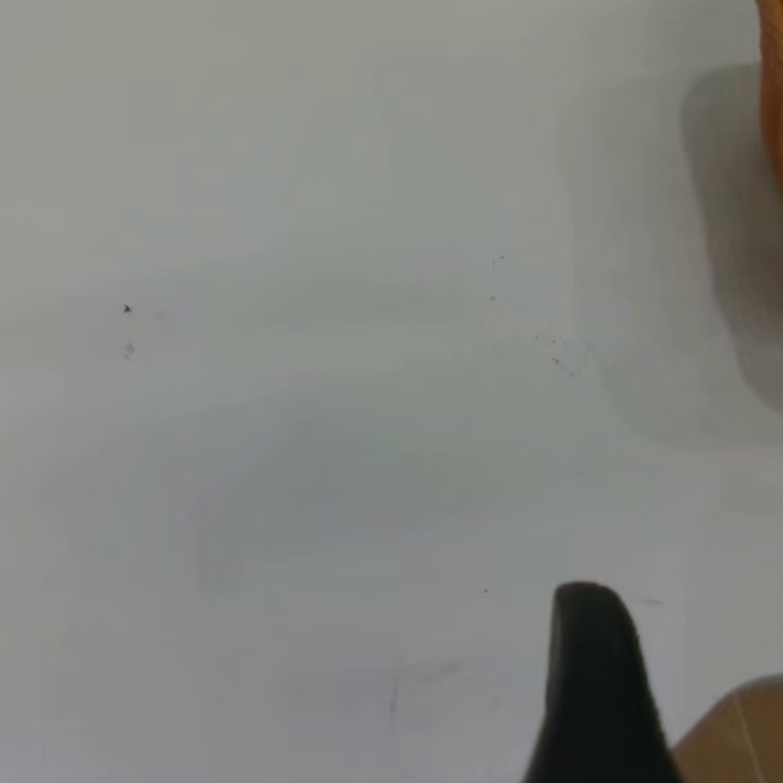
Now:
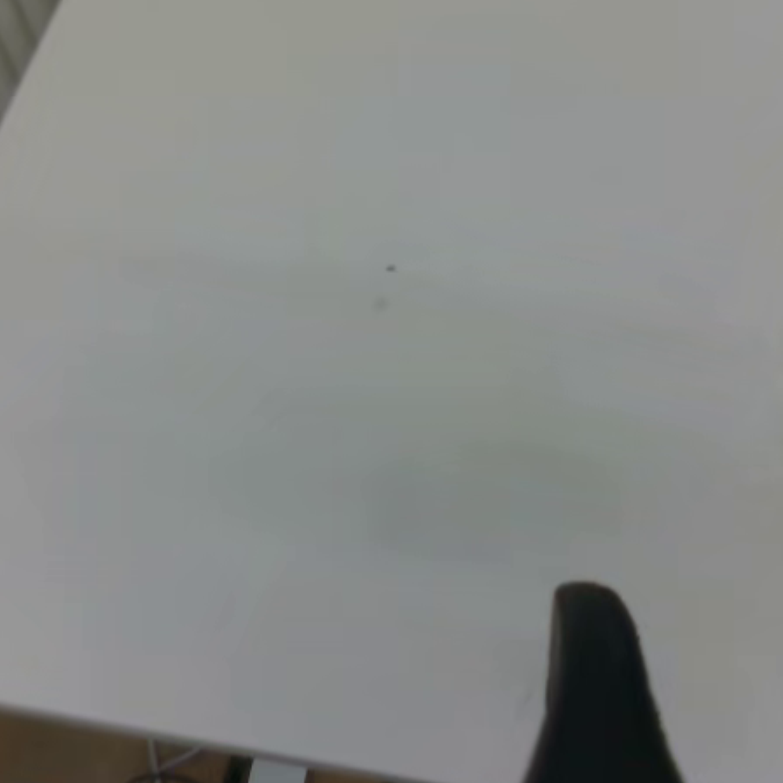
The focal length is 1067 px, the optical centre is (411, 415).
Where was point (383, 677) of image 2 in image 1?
[227, 730]
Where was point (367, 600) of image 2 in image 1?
[189, 657]
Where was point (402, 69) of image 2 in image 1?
[66, 84]
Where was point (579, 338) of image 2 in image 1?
[328, 322]
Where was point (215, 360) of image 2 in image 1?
out of view
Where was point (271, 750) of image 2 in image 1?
out of view
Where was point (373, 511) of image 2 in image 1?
[168, 562]
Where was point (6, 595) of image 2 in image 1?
out of view
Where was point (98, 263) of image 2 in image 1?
out of view
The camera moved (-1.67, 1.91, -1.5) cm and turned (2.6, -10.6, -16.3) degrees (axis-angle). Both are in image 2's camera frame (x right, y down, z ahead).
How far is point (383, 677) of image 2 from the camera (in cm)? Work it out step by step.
In image 1: (227, 730)
Lens distortion: small
Corrected for the turn = (227, 730) rotated by (-2.6, 10.6, 16.3) degrees = (336, 739)
Shift in y = 739 - 677 = 62 px
Pixels from centre = 739 - 415 = 324 px
Depth = (focal length · move down - pixels from centre · move ahead) / shift = (1067 · 1.91 - 324 · (-1.5)) / 62 = (2037.97 - (-486)) / 62 = 2523.97 / 62 = 40.7 cm
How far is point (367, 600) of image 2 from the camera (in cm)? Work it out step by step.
In image 1: (189, 657)
Lens distortion: small
Corrected for the turn = (189, 657) rotated by (-2.6, 10.6, 16.3) degrees = (321, 657)
Shift in y = 657 - 600 = 57 px
Pixels from centre = 657 - 415 = 242 px
Depth = (focal length · move down - pixels from centre · move ahead) / shift = (1067 · 1.91 - 242 · (-1.5)) / 57 = (2037.97 - (-363)) / 57 = 2400.97 / 57 = 42.1 cm
